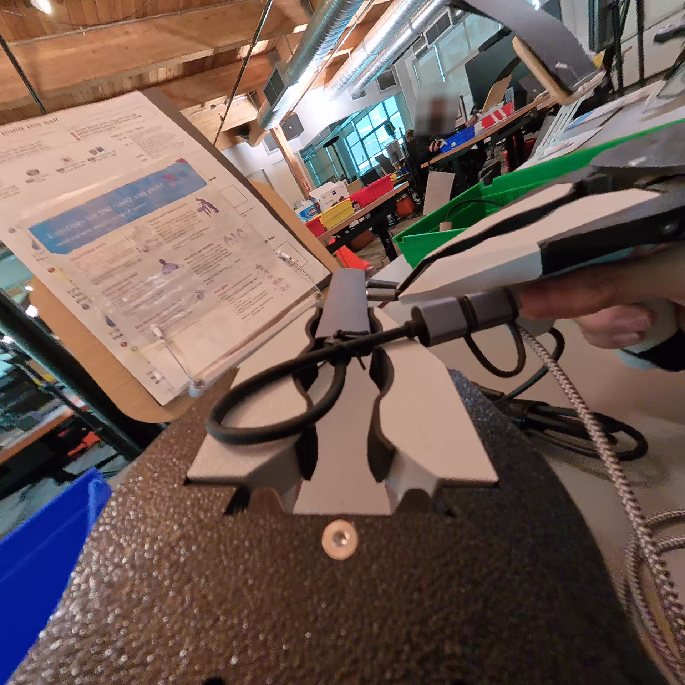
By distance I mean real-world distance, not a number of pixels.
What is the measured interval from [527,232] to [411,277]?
0.182ft

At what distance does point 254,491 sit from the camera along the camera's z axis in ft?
0.197

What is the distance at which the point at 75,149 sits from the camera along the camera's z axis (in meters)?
0.396

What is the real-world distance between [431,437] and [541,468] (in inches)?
0.97

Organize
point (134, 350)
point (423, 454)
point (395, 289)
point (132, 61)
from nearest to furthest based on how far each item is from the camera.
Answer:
point (423, 454)
point (395, 289)
point (134, 350)
point (132, 61)

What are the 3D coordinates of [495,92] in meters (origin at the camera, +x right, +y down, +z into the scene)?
(1.461, -2.382, 2.740)

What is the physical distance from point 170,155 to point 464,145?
3080 mm

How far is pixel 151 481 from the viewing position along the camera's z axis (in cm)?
6.3

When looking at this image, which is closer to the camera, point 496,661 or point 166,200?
point 496,661

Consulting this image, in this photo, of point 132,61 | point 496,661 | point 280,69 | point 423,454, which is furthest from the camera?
point 280,69

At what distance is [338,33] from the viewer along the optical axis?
376.4 centimetres

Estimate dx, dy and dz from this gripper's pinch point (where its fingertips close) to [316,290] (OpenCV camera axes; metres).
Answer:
(-0.037, -0.061, 0.264)

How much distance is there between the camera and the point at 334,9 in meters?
3.371

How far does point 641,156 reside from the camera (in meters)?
0.128

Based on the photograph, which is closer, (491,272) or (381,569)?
(381,569)

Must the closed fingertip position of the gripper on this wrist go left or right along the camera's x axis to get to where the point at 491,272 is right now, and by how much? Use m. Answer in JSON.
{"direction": "right", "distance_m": 0.066}

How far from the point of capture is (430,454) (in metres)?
0.069

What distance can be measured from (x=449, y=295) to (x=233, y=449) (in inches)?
4.62

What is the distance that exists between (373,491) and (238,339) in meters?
0.239

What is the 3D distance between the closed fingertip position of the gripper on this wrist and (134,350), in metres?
0.304

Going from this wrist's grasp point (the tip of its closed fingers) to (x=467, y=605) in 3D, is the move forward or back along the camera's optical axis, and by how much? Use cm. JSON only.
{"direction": "back", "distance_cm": 11.0}

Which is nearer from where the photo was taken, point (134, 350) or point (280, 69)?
point (134, 350)

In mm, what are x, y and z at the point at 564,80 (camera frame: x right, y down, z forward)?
(584, -688, 756)

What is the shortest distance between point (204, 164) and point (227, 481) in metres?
0.515

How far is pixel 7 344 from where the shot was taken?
112.5 cm

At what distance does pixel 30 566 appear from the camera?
0.255 m

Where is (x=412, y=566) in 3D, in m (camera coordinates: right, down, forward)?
(0.011, 0.036, 0.047)
